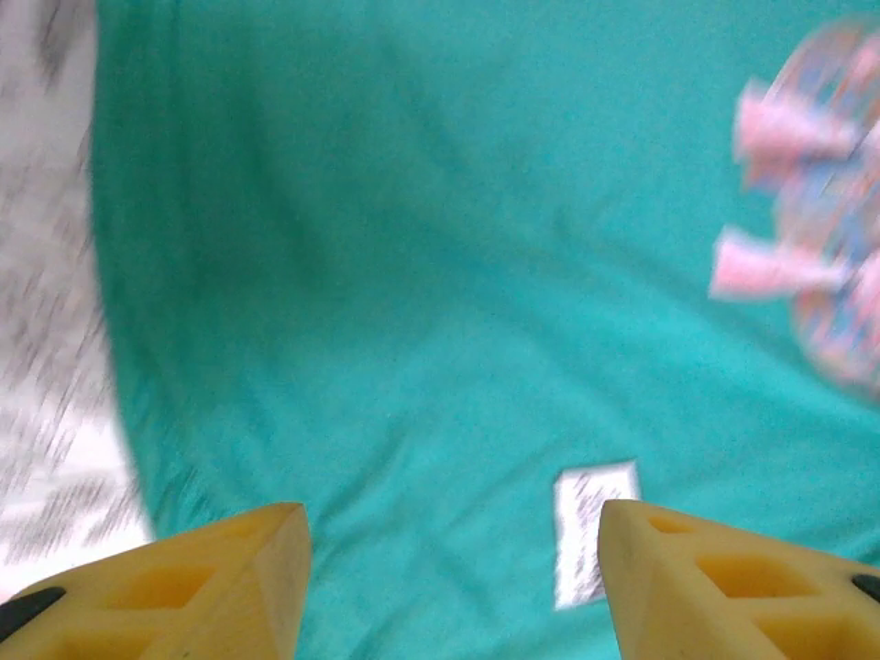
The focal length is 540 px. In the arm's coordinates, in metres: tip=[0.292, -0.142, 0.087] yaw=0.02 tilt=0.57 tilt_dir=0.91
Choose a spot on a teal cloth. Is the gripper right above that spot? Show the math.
Teal cloth: at (404, 233)
Where the gripper would land: (362, 441)
Gap right in the image ≈ 0.014 m
Gap up in the image ≈ 0.064 m
Image right, in the arm's axes = (cos(yaw), sin(yaw)) = (cos(0.02), sin(0.02)) = (1.000, 0.020)
Image up, in the arm's axes = (-sin(yaw), cos(yaw)) = (-0.020, 1.000)
Move = gap right × image right + gap up × image up = 0.014 × (1.000, 0.020) + 0.064 × (-0.020, 1.000) = (0.013, 0.064) m
Goal = tip + move = (0.292, -0.142) + (0.013, 0.064) = (0.305, -0.078) m
Distance to move = √(0.013² + 0.064²) = 0.065 m
Lined up (within 0.02 m)? 0.065 ≥ 0.02, so no
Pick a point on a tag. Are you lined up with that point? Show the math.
Tag: at (582, 491)
Where the gripper would land: (362, 441)
Gap right in the image ≈ 0.080 m
Gap up in the image ≈ -0.026 m
Image right, in the arm's axes = (cos(yaw), sin(yaw)) = (cos(0.02), sin(0.02)) = (1.000, 0.020)
Image up, in the arm's axes = (-sin(yaw), cos(yaw)) = (-0.020, 1.000)
Move = gap right × image right + gap up × image up = 0.080 × (1.000, 0.020) + (-0.026) × (-0.020, 1.000) = (0.081, -0.024) m
Goal = tip + move = (0.292, -0.142) + (0.081, -0.024) = (0.373, -0.166) m
Distance to move = √(0.081² + (-0.024)²) = 0.084 m
Lined up (within 0.02 m)? 0.084 ≥ 0.02, so no
